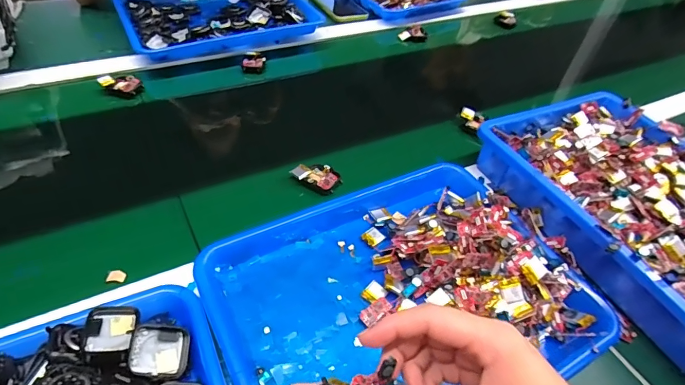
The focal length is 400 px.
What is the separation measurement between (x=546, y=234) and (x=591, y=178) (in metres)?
0.092

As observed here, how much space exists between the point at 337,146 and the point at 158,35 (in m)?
0.533

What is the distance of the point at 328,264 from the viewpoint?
406 millimetres

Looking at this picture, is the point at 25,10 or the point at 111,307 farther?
the point at 25,10

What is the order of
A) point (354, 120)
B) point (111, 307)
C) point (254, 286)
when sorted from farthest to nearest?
1. point (354, 120)
2. point (254, 286)
3. point (111, 307)

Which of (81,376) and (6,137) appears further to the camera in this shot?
(6,137)

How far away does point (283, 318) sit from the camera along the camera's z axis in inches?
14.19

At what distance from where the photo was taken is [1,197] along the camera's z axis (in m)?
1.347

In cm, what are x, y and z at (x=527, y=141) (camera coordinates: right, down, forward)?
(24.4, -6.7, 53.9)

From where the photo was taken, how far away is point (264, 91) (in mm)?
913

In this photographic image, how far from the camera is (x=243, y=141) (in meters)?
1.141

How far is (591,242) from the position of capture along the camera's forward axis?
41.6 centimetres

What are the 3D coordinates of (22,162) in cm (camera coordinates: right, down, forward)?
(-52.1, -4.9, 64.5)

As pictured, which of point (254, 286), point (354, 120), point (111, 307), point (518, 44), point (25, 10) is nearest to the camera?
point (111, 307)

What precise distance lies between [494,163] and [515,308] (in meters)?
0.203

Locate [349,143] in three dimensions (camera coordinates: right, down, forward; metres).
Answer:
(0.018, -0.131, 1.089)

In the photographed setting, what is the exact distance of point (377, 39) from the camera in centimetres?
83.8

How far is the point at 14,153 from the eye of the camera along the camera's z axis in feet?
2.012

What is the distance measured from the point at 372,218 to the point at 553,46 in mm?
1166

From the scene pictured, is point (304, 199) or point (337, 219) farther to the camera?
point (304, 199)

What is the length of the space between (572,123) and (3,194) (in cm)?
167.0

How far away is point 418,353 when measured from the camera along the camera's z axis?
0.262 m

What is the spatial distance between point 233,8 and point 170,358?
645 mm
